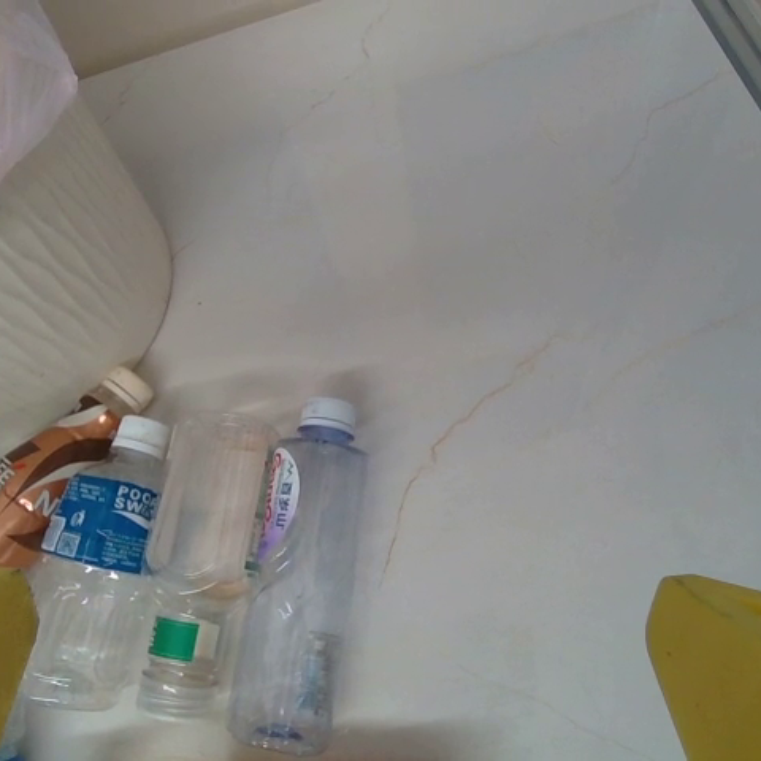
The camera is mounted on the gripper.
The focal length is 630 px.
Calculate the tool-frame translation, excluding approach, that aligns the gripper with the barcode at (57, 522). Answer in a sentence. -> Aligning the claw with the barcode at (57, 522) in the gripper frame takes 0.156 meters left and 0.153 meters down.
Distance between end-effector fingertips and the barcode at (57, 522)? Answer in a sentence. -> The gap from the gripper tips to the barcode at (57, 522) is around 0.297 meters.
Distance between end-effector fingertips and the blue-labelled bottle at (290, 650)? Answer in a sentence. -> The gap from the gripper tips to the blue-labelled bottle at (290, 650) is around 0.254 meters.
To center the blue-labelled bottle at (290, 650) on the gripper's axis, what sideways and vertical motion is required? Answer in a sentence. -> The in-plane displacement from the gripper axis to the blue-labelled bottle at (290, 650) amounts to 0.024 meters left and 0.199 meters down.
